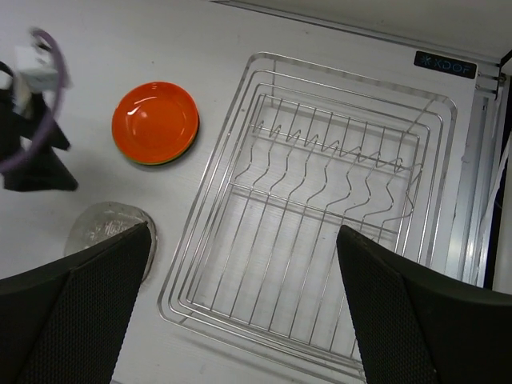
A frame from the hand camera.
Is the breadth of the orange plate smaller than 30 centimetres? Yes.
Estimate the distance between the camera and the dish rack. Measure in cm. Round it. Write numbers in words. Fifty-four centimetres.
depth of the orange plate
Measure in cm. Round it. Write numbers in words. Fifty-six centimetres.
